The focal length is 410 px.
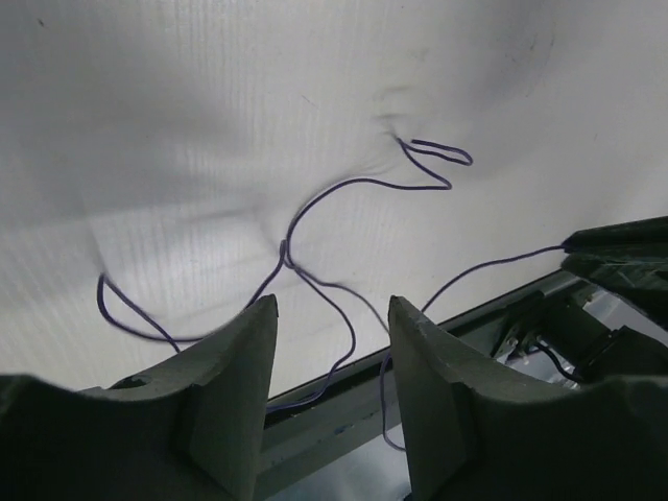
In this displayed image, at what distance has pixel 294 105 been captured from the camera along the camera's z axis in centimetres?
16.1

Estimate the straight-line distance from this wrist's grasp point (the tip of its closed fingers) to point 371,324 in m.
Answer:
0.159

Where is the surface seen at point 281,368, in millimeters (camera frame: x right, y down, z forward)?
(-37, 75, 274)

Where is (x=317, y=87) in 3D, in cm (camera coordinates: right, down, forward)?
(-0.7, -6.7, 16.2)

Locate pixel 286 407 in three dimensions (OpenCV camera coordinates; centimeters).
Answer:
(-3.8, 11.4, 31.1)

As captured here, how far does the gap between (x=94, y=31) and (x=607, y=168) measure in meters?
0.401

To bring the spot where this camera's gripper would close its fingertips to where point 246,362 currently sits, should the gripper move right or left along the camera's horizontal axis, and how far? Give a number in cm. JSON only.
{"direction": "left", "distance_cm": 2.0}

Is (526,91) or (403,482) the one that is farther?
(403,482)

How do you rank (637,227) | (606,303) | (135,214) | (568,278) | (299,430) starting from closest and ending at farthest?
1. (135,214)
2. (637,227)
3. (299,430)
4. (568,278)
5. (606,303)

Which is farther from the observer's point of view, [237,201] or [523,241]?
[523,241]

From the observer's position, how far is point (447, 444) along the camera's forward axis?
7.3 cm

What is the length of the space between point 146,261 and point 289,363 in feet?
0.449

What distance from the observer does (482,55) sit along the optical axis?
19.9 cm

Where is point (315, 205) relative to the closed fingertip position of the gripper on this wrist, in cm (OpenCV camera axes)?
(-0.8, -4.2, 5.0)

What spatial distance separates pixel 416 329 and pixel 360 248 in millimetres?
136

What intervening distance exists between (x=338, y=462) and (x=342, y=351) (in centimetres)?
21.1

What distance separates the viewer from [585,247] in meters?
0.190

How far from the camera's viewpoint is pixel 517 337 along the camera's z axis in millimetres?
498

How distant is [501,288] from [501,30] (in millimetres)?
262

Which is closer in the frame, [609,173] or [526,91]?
[526,91]

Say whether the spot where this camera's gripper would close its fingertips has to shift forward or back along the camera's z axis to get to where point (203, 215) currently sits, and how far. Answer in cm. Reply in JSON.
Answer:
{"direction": "forward", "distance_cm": 2.0}

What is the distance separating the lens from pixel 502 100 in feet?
0.750

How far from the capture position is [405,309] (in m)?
0.126

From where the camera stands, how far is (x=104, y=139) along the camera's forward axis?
0.132 m

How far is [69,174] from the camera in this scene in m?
0.132

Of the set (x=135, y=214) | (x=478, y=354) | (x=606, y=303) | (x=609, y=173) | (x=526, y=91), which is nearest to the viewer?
(x=478, y=354)
